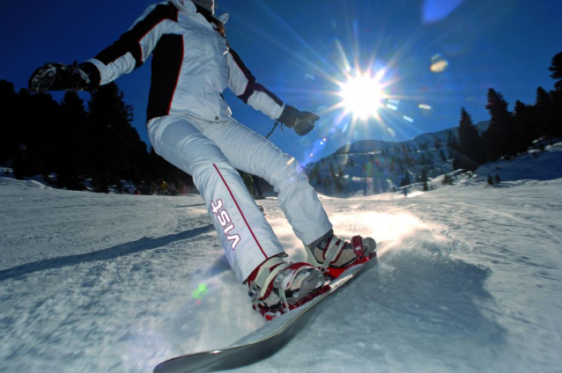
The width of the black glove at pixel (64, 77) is 10.5 centimetres.
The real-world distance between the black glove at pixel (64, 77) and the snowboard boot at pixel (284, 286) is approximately 112.0 centimetres.
